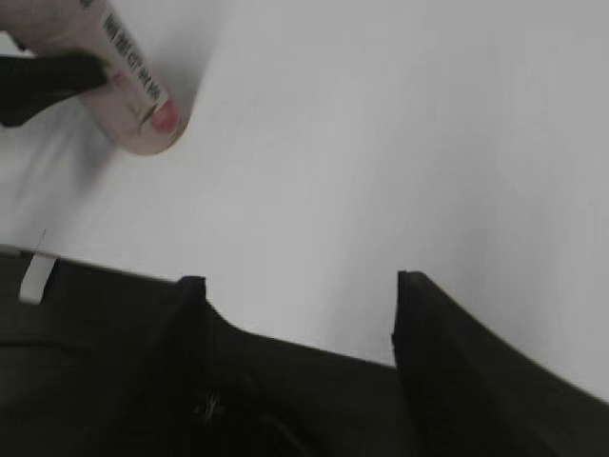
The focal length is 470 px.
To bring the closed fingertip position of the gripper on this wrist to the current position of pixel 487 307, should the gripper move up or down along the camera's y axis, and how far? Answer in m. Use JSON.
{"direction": "down", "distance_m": 0.041}

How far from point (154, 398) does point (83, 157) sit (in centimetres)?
37.7

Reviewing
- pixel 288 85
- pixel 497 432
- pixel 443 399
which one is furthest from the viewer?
pixel 288 85

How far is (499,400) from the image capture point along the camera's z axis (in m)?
0.068

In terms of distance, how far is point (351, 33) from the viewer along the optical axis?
17.03 inches

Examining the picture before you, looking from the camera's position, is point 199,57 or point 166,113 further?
point 199,57

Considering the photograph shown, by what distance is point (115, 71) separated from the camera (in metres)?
0.307

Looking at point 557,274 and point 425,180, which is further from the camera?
point 425,180

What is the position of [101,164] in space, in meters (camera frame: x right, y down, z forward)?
(-0.177, -0.041, 0.405)

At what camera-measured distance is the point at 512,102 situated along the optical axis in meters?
0.384

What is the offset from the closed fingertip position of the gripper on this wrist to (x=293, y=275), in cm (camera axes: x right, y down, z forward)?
(-0.9, 2.3, 22.8)

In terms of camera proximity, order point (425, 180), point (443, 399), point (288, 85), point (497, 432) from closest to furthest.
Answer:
point (497, 432) < point (443, 399) < point (425, 180) < point (288, 85)

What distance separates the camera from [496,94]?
389 mm

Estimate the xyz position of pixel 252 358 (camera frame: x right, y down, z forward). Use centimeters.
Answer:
(-3.9, 10.5, 33.5)

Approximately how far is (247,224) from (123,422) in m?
0.302

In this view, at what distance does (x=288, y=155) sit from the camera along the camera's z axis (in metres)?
0.389

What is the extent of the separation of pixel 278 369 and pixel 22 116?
0.236 m

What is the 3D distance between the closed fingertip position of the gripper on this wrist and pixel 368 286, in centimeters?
22.5

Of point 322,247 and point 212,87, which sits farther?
point 212,87

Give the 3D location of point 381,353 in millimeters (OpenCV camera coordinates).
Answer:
(51, 98, 322)

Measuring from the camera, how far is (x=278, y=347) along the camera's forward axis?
0.336 meters

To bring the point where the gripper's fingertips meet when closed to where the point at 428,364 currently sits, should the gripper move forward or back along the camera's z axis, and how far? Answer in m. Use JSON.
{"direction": "back", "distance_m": 0.026}

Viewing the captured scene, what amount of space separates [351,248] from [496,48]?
22.1 cm

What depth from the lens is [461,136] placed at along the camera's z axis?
377mm

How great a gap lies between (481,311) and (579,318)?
2.47 inches

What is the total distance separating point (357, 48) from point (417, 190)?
15.1 centimetres

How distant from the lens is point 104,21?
28.5 centimetres
